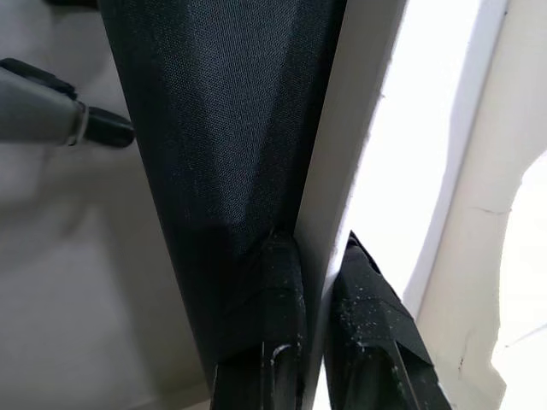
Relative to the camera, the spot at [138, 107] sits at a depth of 0.10 m.
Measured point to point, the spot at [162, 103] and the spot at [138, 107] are 0.01 m apart.
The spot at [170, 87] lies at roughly 0.09 m from the camera.
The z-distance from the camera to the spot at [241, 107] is 0.10 m.
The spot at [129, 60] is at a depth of 0.10 m.
